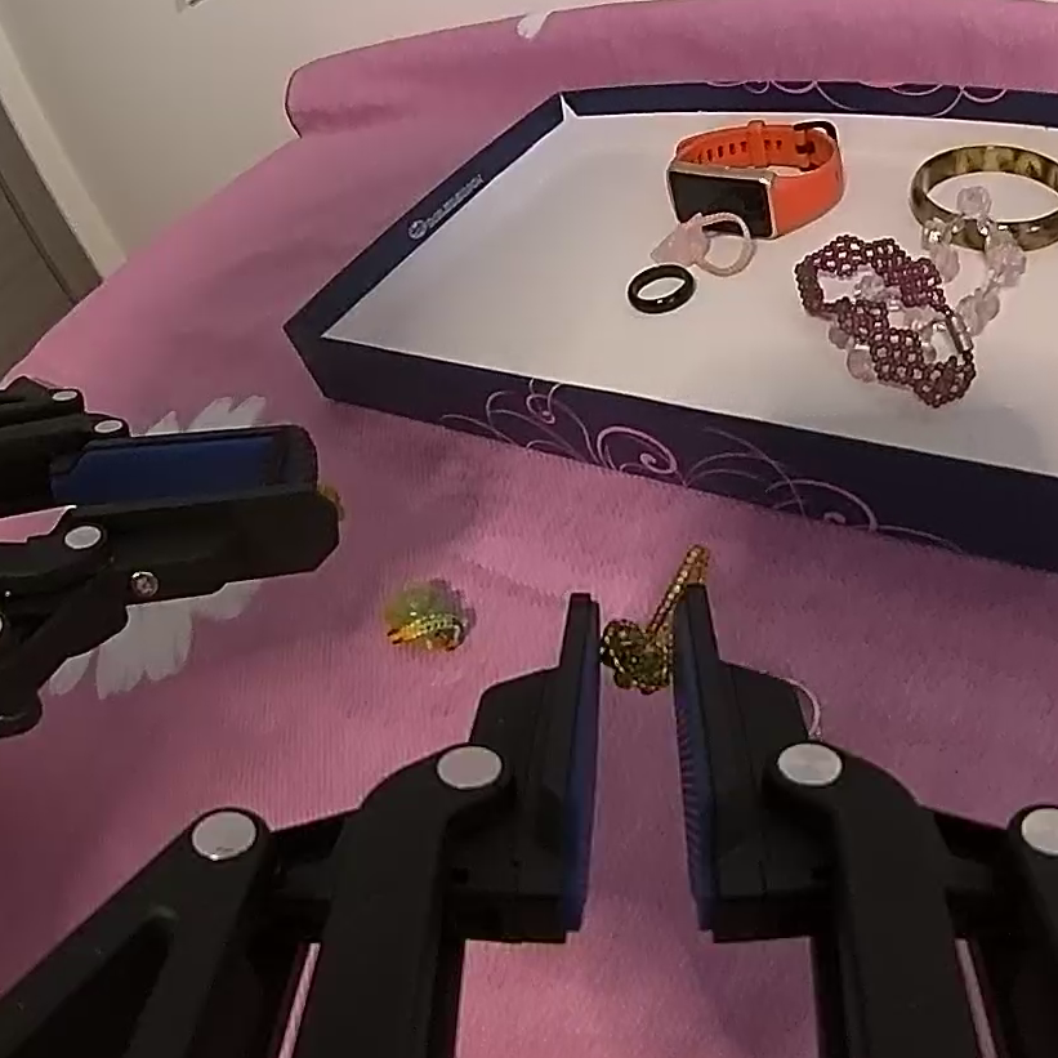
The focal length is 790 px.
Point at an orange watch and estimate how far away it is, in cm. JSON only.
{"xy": [779, 179], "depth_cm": 25.5}
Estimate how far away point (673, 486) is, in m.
0.202
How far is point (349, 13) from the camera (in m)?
0.535
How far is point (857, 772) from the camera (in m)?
0.077
